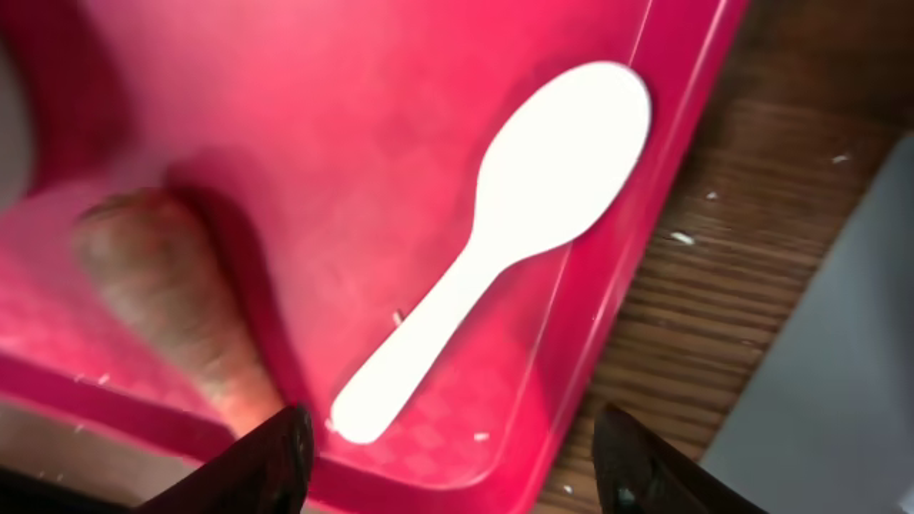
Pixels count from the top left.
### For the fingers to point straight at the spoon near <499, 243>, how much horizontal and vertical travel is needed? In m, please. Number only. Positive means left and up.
(-0.013, 0.021)

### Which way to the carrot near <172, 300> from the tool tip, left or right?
left

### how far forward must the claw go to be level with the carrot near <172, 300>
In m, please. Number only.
0.050

